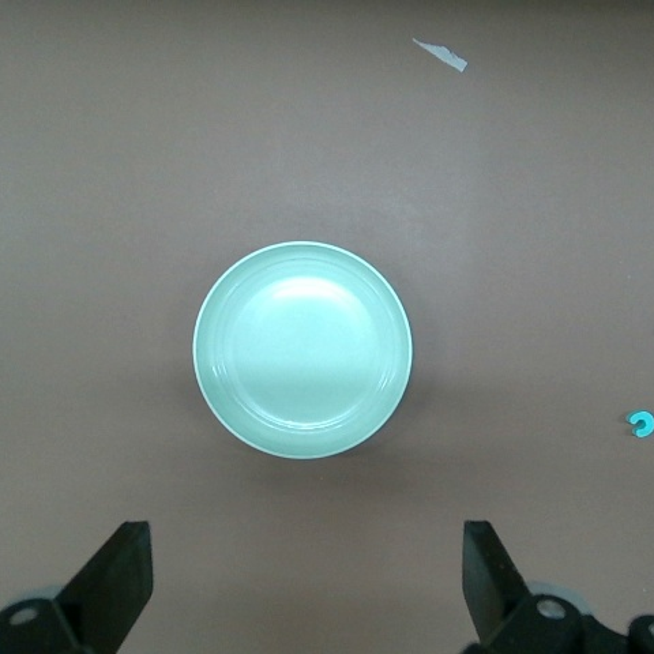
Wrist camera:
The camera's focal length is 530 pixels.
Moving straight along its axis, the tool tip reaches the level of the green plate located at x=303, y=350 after 13 inches.
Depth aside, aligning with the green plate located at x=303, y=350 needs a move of 1 inch to the left and 1 inch up.
